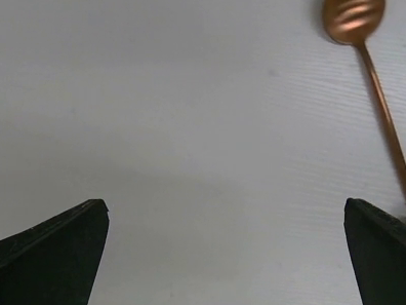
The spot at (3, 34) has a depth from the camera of 32 cm.
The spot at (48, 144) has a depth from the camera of 32 cm.
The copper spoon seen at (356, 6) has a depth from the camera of 27 cm.
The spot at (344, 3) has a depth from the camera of 27 cm.
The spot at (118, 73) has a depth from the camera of 31 cm.
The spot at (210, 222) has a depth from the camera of 32 cm.
